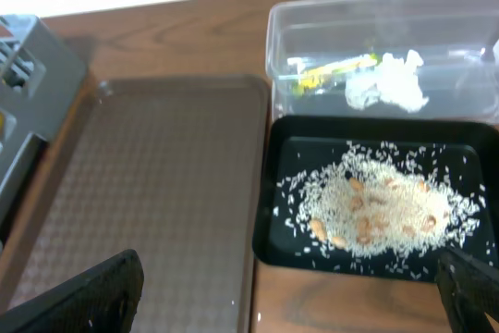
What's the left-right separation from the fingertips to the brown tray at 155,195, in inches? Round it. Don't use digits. Left by seven inches
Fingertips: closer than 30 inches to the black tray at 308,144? Yes
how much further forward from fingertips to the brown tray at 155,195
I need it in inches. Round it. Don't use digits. Ten inches
